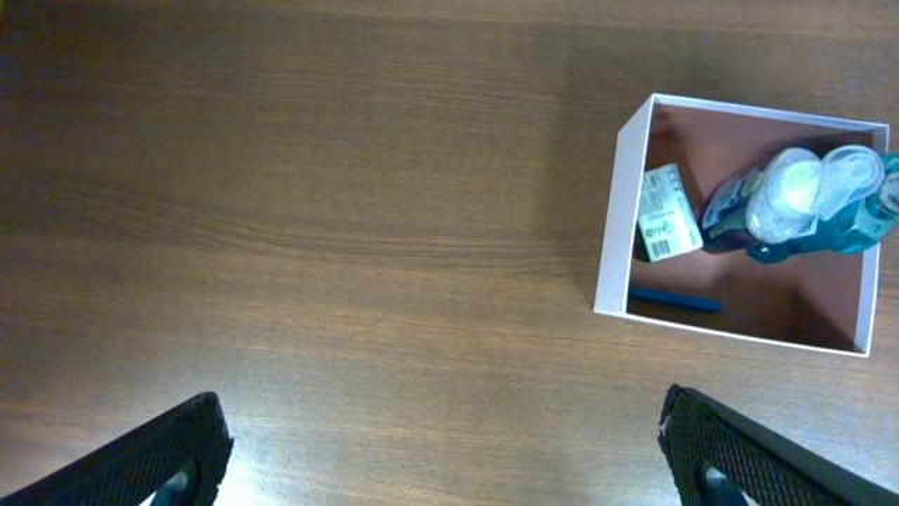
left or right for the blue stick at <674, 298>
Easy: right.
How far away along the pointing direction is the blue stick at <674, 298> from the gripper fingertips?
About 31.1 cm along the axis.
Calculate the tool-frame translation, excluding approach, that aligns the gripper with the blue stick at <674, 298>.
It's 21.9 cm to the right and 16.3 cm down.
